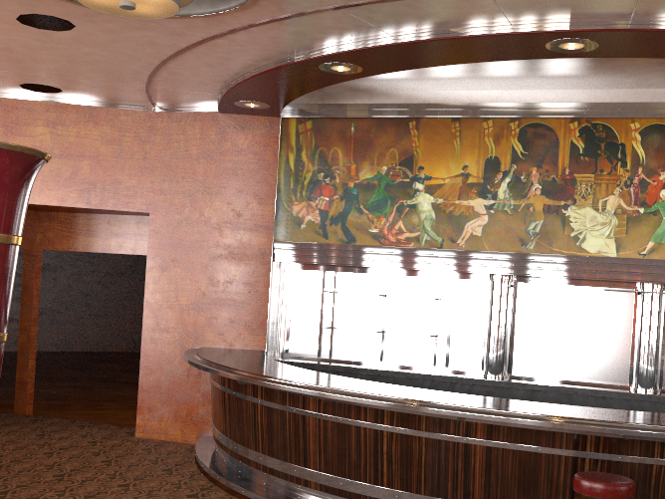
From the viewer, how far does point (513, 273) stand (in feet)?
28.5

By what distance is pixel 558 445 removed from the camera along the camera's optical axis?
18.5 feet

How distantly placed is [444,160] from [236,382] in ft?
10.4

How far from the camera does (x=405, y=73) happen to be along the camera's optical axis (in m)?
8.35

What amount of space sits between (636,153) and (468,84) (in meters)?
1.72

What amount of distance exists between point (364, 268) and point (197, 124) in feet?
7.78

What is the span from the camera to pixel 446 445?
591 centimetres

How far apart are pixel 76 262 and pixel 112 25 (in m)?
14.2

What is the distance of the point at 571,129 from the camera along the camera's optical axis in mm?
8612

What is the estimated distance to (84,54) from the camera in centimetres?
759

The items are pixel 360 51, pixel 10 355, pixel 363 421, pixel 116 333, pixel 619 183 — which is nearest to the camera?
pixel 363 421

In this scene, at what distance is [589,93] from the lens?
852cm

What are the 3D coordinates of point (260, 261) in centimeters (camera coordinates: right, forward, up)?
(-77, 943, -13)

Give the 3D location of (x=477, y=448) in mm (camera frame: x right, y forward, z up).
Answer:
(963, 5813, -1323)

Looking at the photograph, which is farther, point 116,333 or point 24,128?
point 116,333

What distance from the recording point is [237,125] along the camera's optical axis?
373 inches

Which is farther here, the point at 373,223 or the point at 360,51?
the point at 373,223

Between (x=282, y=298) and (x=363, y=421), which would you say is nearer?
(x=363, y=421)

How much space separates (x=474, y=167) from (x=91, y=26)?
13.1ft

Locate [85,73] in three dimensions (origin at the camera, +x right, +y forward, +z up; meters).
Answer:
(-2.30, 8.29, 1.63)

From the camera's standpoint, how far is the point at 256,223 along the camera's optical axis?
945 centimetres

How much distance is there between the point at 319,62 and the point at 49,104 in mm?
3811

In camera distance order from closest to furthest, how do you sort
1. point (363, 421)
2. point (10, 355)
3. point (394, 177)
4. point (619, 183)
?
point (363, 421), point (619, 183), point (394, 177), point (10, 355)
